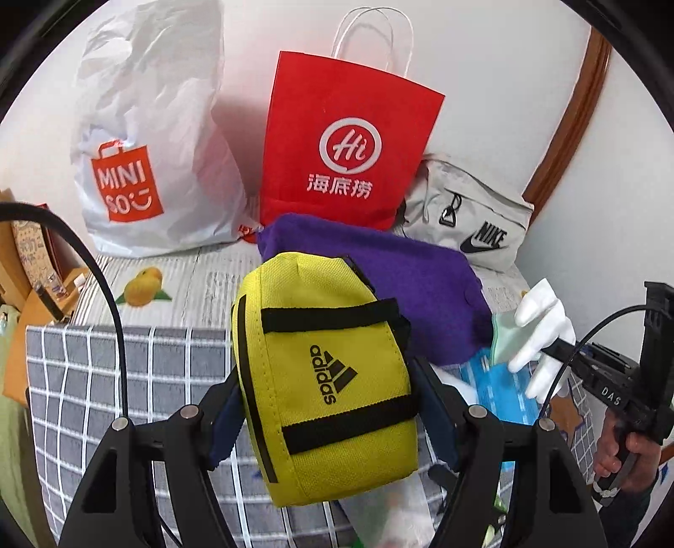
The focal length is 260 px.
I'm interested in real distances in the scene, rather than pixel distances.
[request] Length of the straight line joining pixel (143, 261) and pixel (517, 210)?
[reply] My estimate is 70.8 cm.
[request] dist pixel (426, 248) to pixel (421, 472)?
[reply] ~34.5 cm
[request] how far away is pixel (306, 278) from pixel (190, 229)
[reply] About 25.0 cm apart.
[request] which is deeper pixel (143, 261) or pixel (426, 248)
[reply] It's pixel (426, 248).
[request] Could you check which is nearer to the camera, pixel (393, 203) or pixel (306, 278)?
[reply] Going with pixel (306, 278).
